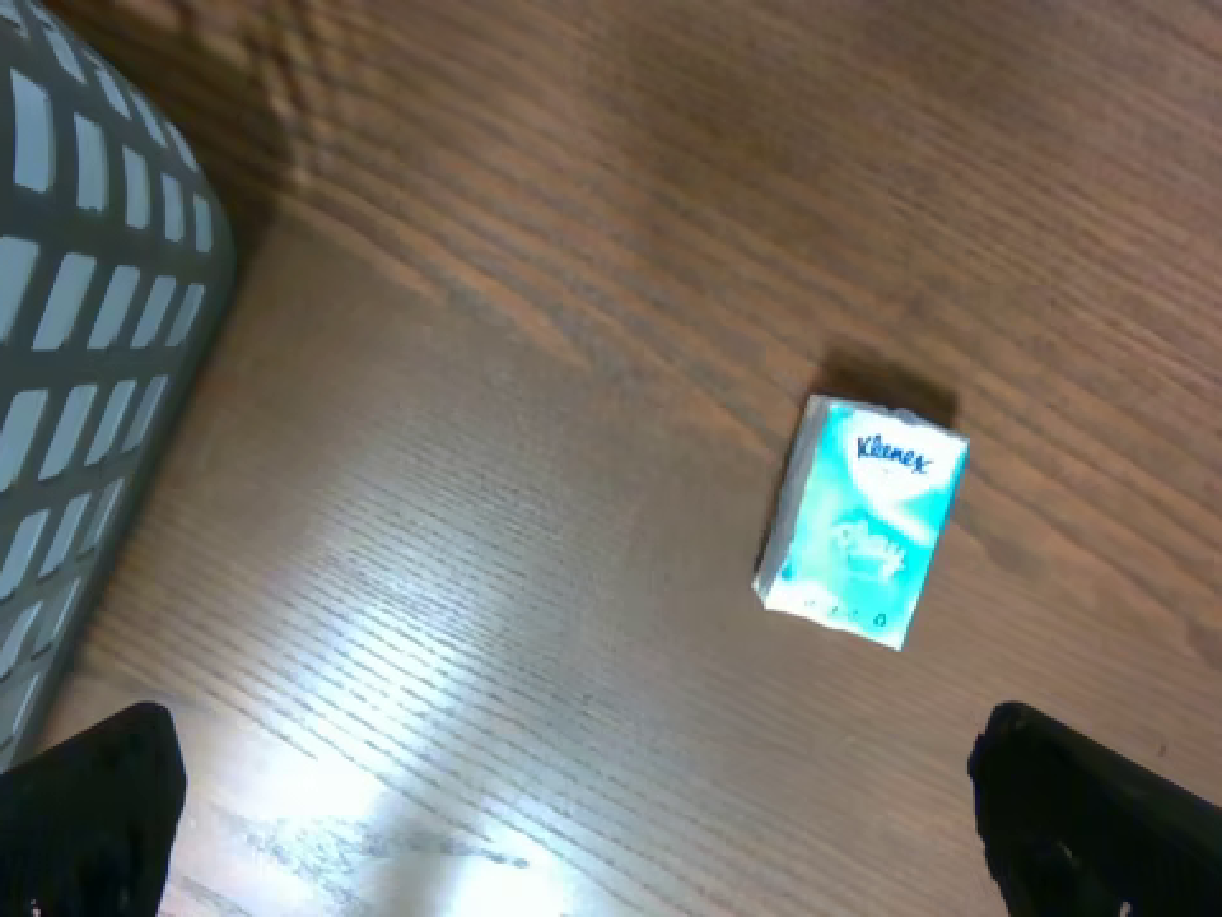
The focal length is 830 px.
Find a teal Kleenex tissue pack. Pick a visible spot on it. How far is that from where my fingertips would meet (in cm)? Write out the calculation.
Where the fingertips would meet: pixel (562, 753), depth: about 9.5 cm
Teal Kleenex tissue pack: pixel (877, 462), depth: about 27.2 cm
Forward = object depth - fingertip depth = 27.2 - 9.5 = 17.7 cm
Right of the fingertips: about 10.2 cm
Down from the fingertips: about -3.3 cm
Total distance = sqrt(forward^2 + right^2 + down^2) = sqrt(17.7^2 + 10.2^2 + (-3.3)^2) = 20.7 cm
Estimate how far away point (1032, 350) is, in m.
0.296
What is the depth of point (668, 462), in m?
0.305
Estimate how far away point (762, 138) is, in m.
0.292
